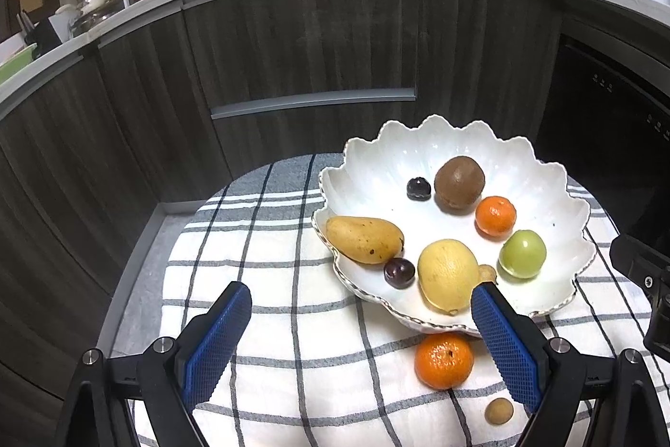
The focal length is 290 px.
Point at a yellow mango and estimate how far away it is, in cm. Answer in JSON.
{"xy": [363, 238], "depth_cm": 25.5}
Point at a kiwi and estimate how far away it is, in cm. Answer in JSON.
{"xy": [459, 182], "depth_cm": 31.1}
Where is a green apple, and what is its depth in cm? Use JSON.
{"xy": [523, 254], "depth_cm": 23.9}
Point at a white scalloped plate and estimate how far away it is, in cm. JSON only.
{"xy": [379, 170], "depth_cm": 35.5}
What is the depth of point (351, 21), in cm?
61.3
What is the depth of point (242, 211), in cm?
36.5
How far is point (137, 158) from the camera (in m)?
0.827
